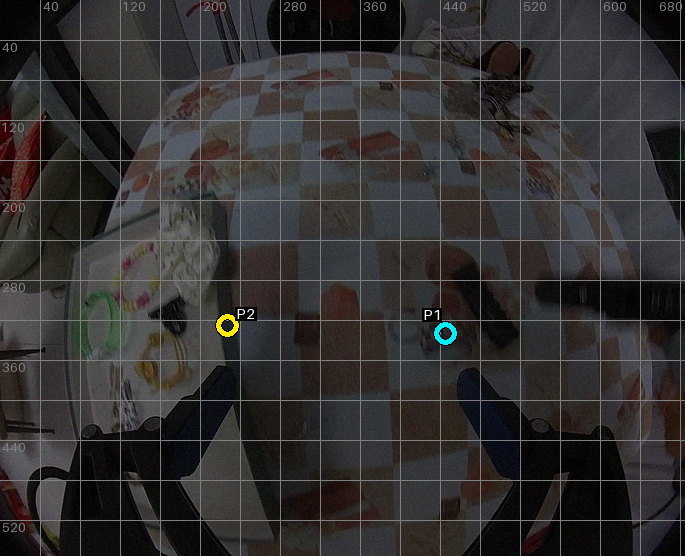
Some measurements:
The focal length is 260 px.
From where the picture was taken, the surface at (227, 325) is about 18.1 cm away.
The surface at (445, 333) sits 20.4 cm from the camera.
